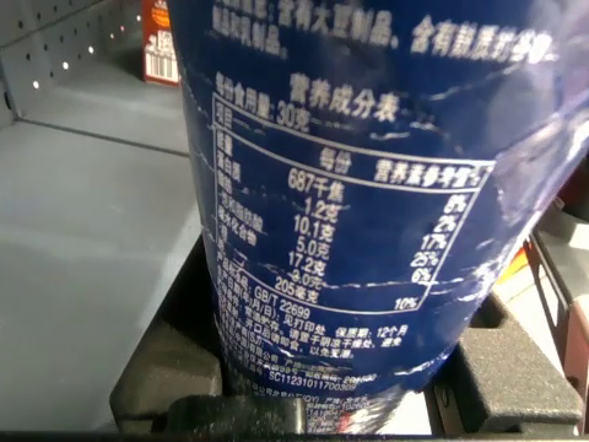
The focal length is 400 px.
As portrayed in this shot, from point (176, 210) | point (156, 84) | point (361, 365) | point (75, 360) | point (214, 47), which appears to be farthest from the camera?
point (156, 84)

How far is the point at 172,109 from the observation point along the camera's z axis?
382 millimetres

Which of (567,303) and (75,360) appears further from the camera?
(567,303)

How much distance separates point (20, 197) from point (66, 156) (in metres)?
0.053

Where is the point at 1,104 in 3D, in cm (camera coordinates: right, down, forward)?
(-23.0, -9.1, 30.8)

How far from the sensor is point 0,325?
195 mm

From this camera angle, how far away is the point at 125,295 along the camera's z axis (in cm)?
22.4

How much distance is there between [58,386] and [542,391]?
0.194 m

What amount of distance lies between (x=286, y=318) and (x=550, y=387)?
0.165 feet

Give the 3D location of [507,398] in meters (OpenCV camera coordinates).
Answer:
(0.037, 0.031, 0.069)

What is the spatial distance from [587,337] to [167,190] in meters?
0.413

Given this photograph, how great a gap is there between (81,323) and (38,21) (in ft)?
0.905

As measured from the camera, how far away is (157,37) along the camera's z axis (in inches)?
15.34

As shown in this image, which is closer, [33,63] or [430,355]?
[430,355]

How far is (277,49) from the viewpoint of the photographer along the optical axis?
4.1cm

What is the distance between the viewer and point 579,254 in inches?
18.96

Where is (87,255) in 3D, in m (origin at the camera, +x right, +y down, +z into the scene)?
(-0.125, 0.021, 0.239)

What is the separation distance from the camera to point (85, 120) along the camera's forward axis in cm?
34.1

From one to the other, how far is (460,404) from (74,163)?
0.307 metres

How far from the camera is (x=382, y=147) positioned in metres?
0.044

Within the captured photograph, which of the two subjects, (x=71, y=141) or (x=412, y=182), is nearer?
(x=412, y=182)

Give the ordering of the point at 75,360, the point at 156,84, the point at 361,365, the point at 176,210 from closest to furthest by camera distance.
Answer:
1. the point at 361,365
2. the point at 75,360
3. the point at 176,210
4. the point at 156,84

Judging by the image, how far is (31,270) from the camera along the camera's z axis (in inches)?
8.78
